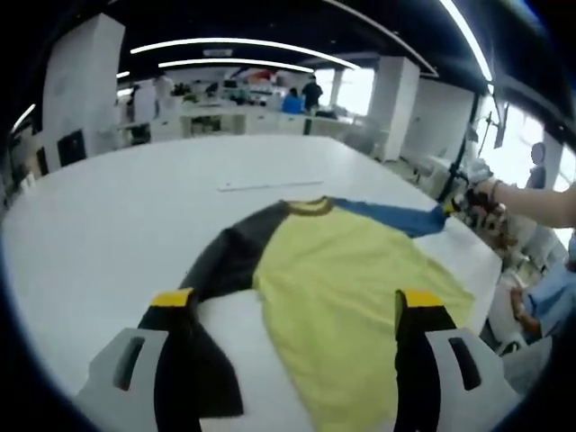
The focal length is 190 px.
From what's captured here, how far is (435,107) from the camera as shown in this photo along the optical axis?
130.94 inches

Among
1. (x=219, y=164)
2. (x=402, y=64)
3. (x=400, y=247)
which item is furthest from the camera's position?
(x=402, y=64)

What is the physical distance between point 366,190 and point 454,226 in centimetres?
34.6

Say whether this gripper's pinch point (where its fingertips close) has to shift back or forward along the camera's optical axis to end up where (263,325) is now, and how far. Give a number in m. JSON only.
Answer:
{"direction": "forward", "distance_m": 0.076}

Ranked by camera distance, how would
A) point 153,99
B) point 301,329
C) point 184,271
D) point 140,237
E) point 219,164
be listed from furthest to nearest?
point 153,99 > point 219,164 > point 140,237 > point 184,271 > point 301,329

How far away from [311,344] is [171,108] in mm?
2334

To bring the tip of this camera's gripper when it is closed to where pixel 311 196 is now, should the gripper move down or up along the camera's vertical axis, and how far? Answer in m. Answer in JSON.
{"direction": "up", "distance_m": 0.090}

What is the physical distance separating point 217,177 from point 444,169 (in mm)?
2124

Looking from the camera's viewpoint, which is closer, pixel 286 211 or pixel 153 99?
pixel 286 211

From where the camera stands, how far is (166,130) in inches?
63.18

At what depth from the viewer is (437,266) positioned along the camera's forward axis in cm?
31.1

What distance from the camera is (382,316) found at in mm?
222

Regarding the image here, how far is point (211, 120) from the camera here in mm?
3898

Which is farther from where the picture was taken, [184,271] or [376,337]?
[184,271]

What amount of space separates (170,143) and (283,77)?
6.522m

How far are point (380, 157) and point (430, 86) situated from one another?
2.702 meters

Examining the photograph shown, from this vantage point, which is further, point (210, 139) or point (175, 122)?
point (175, 122)

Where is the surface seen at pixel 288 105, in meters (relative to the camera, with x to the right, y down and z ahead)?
(-0.097, -1.452, 2.326)

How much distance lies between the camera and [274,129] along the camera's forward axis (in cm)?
220.2

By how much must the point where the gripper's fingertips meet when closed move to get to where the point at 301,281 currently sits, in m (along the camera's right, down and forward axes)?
(0.012, 0.048, 0.136)

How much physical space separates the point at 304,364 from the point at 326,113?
295.2 cm

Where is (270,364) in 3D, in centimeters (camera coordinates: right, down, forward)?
(-2.8, 16.7, 15.9)

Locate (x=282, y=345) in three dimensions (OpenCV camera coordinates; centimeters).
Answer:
(-1.5, 15.2, 18.1)

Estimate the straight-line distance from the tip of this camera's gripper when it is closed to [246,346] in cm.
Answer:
12.5

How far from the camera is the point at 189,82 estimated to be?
442.5 cm

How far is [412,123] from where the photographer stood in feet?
13.324

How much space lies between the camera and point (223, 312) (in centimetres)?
20.4
